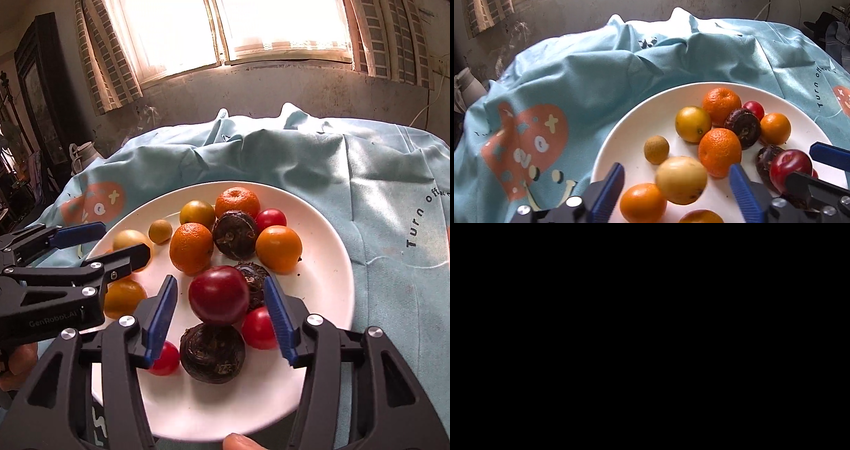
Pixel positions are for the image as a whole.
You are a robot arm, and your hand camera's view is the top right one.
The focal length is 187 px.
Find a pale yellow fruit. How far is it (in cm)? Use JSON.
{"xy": [681, 180], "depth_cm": 10.9}
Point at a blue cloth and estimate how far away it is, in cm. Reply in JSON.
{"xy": [579, 81], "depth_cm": 21.0}
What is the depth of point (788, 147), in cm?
19.6
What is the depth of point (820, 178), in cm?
15.3
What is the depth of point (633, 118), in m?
0.19
